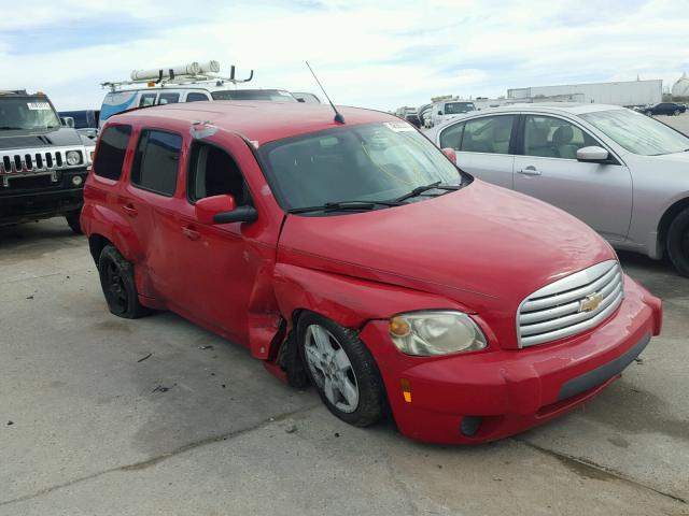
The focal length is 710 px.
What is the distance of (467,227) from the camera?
12.5ft

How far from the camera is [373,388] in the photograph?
3.54 metres

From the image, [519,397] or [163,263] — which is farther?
[163,263]

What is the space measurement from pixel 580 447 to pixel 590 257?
38.0 inches

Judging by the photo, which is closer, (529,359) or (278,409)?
(529,359)

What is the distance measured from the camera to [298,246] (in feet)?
12.8

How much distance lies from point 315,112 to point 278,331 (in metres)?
1.74

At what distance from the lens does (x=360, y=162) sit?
176 inches

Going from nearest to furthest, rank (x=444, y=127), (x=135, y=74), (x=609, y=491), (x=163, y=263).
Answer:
1. (x=609, y=491)
2. (x=163, y=263)
3. (x=444, y=127)
4. (x=135, y=74)

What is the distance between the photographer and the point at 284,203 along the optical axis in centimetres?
413

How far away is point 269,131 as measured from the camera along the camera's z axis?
454 centimetres

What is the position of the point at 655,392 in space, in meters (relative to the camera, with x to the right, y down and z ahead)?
(1.80, 0.78, 4.10)

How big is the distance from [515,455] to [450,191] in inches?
68.6

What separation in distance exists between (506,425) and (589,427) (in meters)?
0.66

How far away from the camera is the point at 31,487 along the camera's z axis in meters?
3.43

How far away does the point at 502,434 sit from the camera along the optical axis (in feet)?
11.1

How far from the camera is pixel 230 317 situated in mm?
4531

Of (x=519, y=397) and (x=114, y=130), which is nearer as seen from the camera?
(x=519, y=397)

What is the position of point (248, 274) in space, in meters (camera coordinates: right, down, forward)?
(-0.58, 0.10, 4.27)

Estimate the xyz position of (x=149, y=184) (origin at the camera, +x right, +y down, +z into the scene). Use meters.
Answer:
(-1.46, -0.55, 5.29)

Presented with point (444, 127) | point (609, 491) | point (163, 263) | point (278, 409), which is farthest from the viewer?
point (444, 127)

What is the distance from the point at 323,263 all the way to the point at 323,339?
0.40 m

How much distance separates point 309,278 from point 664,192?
3982 millimetres
